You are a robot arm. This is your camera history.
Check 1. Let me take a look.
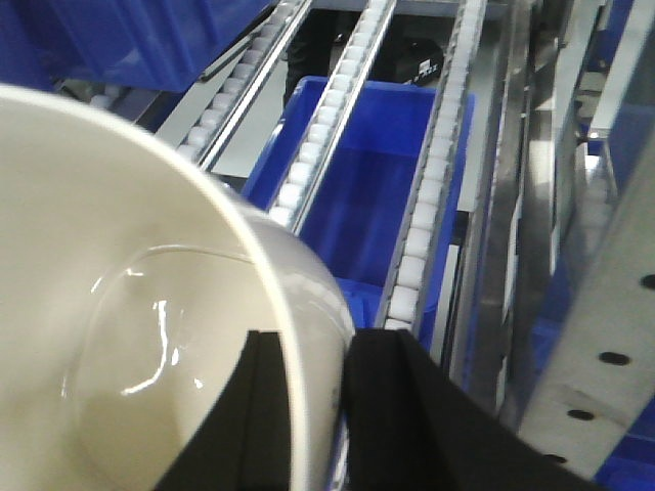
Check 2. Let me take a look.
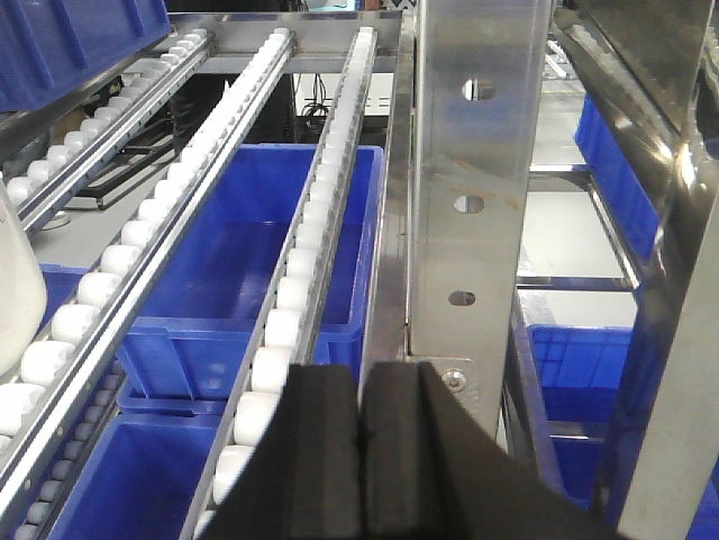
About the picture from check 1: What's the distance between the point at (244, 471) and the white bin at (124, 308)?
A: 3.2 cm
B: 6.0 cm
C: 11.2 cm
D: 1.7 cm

C

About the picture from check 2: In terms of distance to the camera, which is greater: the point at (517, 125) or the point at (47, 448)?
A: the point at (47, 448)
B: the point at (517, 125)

A

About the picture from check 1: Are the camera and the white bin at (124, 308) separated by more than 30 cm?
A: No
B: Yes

A

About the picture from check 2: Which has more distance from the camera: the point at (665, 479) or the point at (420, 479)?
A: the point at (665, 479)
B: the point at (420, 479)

A

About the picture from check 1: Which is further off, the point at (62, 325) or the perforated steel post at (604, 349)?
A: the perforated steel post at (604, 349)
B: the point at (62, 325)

A

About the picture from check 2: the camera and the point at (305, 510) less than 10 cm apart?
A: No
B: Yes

B

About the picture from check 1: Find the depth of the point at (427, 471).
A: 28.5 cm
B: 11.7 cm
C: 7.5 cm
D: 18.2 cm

C

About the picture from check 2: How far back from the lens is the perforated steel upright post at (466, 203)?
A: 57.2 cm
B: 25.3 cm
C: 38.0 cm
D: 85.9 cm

B

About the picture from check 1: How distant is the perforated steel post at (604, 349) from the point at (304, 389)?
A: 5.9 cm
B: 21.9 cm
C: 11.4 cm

B

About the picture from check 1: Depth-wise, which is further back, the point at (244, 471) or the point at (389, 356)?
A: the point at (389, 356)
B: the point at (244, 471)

A

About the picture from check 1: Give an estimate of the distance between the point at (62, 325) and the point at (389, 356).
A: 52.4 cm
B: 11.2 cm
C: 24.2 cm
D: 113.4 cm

B

